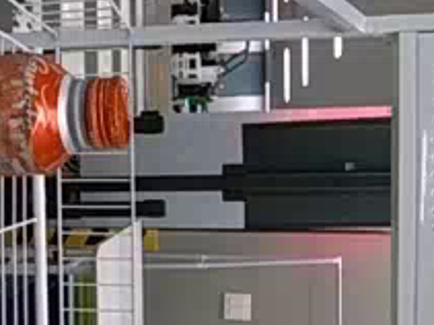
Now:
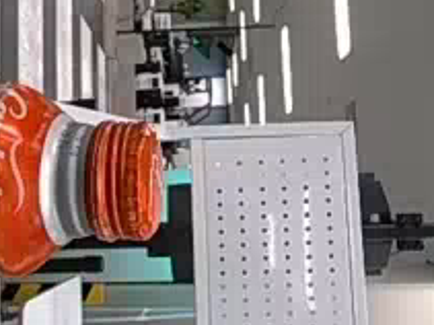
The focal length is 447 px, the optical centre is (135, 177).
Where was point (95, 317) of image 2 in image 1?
[153, 263]
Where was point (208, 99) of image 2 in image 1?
[245, 45]
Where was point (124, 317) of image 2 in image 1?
[182, 264]
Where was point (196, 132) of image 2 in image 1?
[407, 22]
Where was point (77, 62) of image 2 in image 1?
[116, 1]
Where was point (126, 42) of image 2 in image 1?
out of view
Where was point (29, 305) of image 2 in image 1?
[102, 249]
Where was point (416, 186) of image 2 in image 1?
out of view
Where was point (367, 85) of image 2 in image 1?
out of view
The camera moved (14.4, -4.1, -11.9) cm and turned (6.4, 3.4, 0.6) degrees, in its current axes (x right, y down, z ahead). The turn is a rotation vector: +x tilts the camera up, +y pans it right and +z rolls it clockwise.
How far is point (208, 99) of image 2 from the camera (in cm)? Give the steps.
Same point in image 1: (245, 45)
Lens distortion: small
Corrected for the turn = (245, 45) rotated by (-6.4, -3.4, -0.6) degrees = (214, 98)
Disparity in x = 214 - 208 = 6 px, too small to triangulate
Estimated depth ~ 849.3 cm
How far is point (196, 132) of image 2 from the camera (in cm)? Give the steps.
Same point in image 1: (407, 22)
Lens distortion: small
Corrected for the turn = (407, 22) rotated by (-6.4, -3.4, -0.6) degrees = (363, 78)
Disparity in x = 363 - 196 = 167 px
Pixels from centre = 363 - 135 = 228 px
Depth = (focal length * move right - pixels from centre * move ahead) / disparity = (447 * 14.4 - 228 * (-11.9)) / 167 = (6436.8 - (-2713.2)) / 167 = 9150 / 167 = 54.8 cm
